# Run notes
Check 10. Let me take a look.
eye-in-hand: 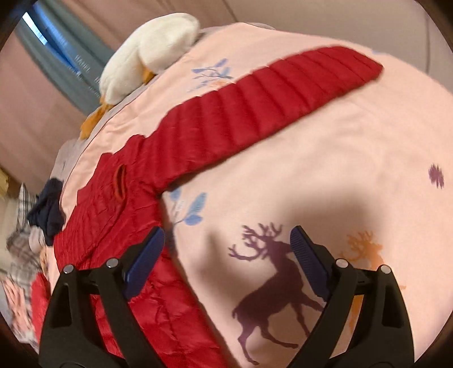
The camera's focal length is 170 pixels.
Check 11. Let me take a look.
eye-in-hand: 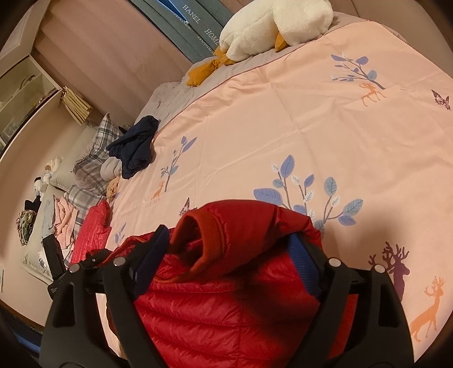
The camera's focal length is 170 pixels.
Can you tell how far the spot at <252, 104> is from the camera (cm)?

About 43.8cm

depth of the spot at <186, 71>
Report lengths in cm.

About 109.6cm

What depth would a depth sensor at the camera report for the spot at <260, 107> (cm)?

About 41.1cm

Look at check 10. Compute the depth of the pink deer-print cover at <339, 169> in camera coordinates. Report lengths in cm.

About 13.4cm

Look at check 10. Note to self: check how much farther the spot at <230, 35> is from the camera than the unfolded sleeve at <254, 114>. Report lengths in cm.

About 22.1cm

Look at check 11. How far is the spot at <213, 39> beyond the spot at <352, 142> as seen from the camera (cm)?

About 69.8cm

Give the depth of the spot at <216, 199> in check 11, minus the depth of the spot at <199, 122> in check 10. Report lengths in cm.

10.4cm

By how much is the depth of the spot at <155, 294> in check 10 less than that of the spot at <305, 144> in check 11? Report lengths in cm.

13.7cm

